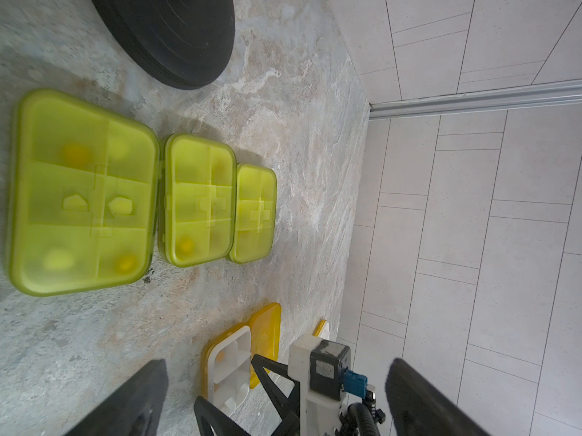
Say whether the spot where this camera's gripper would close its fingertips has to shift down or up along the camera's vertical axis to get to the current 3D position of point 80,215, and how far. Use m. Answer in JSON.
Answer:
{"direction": "up", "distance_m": 0.056}

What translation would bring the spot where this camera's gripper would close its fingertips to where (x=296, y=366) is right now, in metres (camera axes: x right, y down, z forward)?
(0.010, 0.073, 0.127)

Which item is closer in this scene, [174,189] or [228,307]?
[174,189]

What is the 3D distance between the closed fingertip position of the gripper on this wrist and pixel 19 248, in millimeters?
126

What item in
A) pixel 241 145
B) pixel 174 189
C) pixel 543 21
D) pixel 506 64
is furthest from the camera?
pixel 506 64

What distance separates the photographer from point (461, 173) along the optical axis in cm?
62.0

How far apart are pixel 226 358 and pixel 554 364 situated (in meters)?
0.678

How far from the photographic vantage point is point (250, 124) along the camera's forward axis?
0.260m

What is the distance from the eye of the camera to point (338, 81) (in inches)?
18.09

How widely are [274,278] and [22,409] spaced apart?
25.2cm

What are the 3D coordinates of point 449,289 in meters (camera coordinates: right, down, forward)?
(0.384, 0.164, 0.613)

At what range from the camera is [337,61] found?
0.441 meters

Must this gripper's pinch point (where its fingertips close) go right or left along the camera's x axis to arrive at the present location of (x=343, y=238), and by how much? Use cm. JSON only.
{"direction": "right", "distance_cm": 13.3}

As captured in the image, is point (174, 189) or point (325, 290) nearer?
point (174, 189)

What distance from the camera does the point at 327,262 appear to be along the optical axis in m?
0.518

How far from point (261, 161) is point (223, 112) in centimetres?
7.1

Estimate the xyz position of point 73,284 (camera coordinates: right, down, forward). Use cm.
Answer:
(-11.6, 3.3, 12.1)

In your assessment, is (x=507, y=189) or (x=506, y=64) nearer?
(x=506, y=64)

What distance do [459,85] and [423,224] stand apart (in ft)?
0.992

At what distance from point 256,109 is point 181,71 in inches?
4.15

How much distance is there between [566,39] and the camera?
442 mm

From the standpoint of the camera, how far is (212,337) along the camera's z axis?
242 millimetres

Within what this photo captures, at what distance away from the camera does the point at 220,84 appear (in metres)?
0.219

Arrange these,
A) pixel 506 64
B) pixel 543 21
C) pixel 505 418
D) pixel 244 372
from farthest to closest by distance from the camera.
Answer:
1. pixel 505 418
2. pixel 506 64
3. pixel 543 21
4. pixel 244 372

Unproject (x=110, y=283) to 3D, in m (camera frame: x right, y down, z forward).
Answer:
(-0.108, 0.037, 0.137)

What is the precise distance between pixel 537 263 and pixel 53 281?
2.560 ft

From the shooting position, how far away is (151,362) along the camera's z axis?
0.082 m
